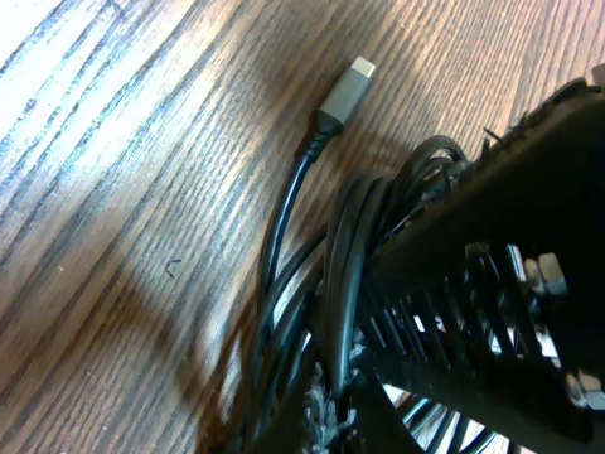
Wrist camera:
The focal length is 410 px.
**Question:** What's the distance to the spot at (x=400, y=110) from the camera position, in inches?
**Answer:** 6.1 inches

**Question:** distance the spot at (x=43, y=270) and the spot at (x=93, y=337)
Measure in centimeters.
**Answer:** 2.1 centimeters

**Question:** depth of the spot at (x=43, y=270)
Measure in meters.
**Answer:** 0.108 meters

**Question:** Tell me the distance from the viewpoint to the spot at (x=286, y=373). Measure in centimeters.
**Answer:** 12.5 centimeters

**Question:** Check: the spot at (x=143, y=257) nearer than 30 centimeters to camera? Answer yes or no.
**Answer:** yes

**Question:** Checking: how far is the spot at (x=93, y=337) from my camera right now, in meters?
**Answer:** 0.114 meters

